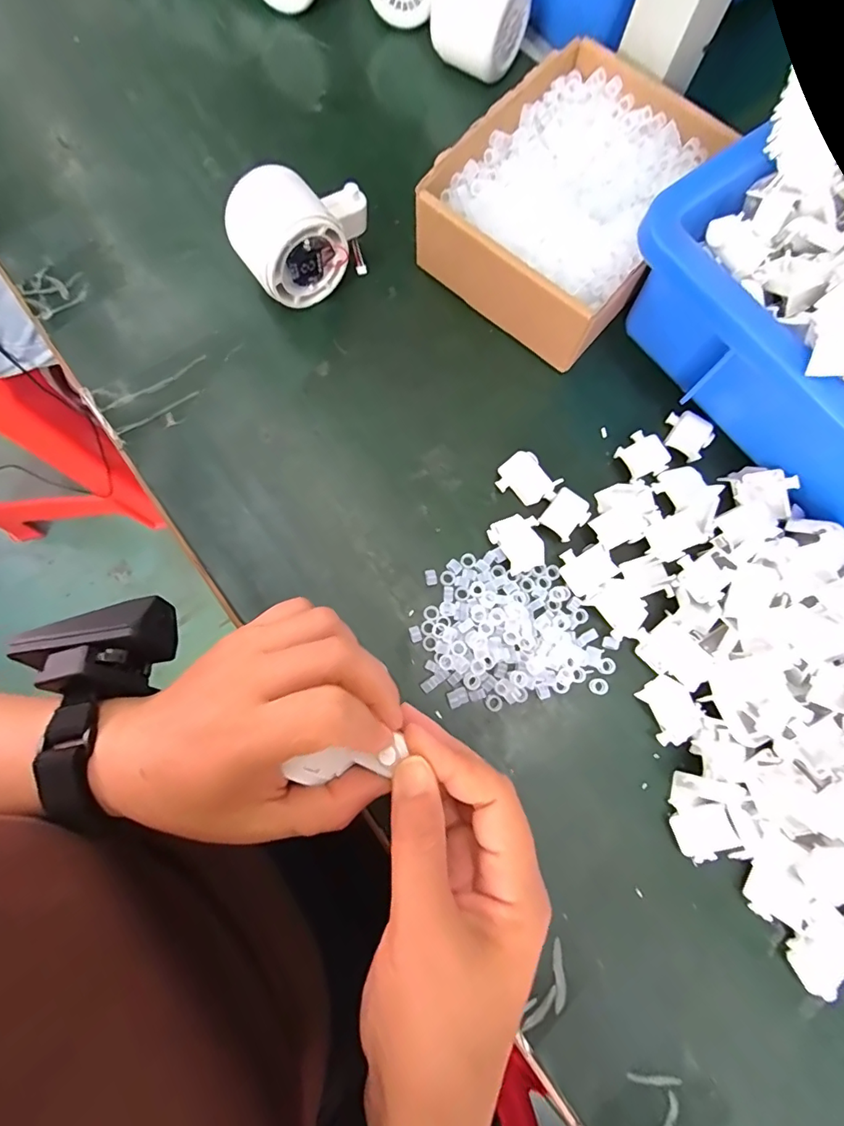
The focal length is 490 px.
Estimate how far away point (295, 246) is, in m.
0.279
